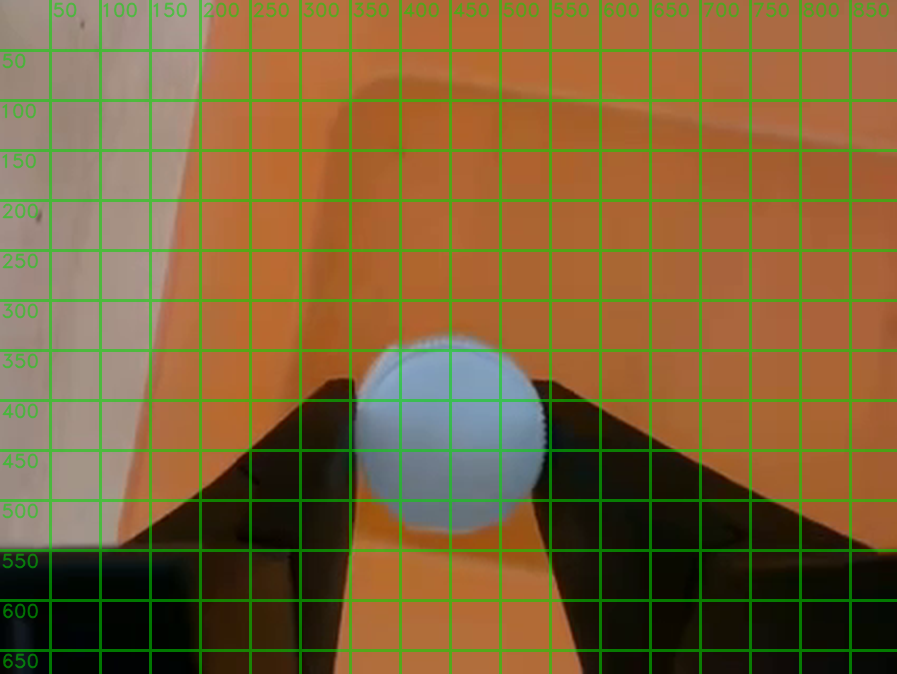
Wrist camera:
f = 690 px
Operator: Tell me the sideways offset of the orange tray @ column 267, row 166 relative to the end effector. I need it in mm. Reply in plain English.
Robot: 37 millimetres left to line up with the orange tray @ column 267, row 166.
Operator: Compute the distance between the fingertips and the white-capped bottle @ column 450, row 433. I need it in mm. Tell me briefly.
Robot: 20 millimetres in a straight line.
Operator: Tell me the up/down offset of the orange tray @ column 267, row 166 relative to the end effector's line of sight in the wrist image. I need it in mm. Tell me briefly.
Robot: Move 30 millimetres up.
